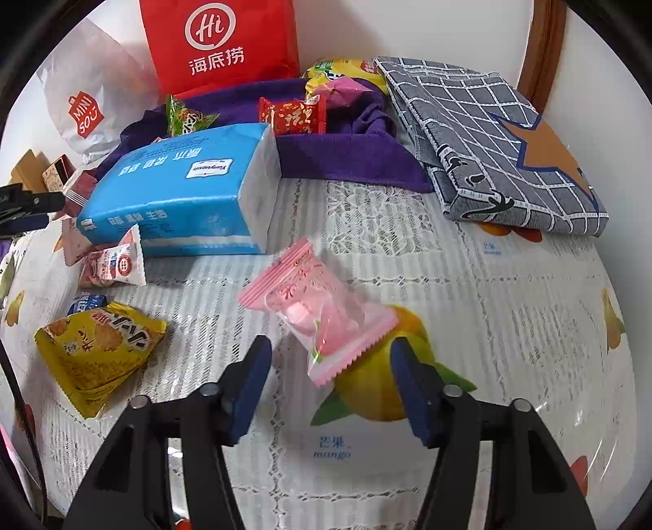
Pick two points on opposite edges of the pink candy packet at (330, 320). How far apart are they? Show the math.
Actual size ≈ 6.3 cm
Opposite edges: (274, 261), (361, 354)
Apparent size = √((361 − 274)² + (354 − 261)²) = 127 px
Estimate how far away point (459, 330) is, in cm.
13.1
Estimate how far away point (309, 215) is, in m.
0.176
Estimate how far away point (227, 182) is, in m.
0.114
